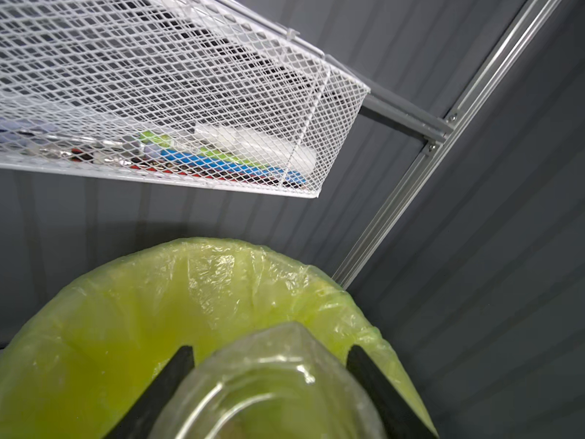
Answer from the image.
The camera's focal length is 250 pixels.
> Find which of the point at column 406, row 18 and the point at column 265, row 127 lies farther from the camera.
the point at column 406, row 18
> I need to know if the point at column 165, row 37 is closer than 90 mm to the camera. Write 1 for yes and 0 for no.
0
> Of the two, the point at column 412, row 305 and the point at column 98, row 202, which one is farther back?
The point at column 412, row 305 is farther.
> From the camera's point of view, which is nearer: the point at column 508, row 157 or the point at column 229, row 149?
That would be the point at column 229, row 149.
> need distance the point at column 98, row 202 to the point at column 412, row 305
I get 639 mm.
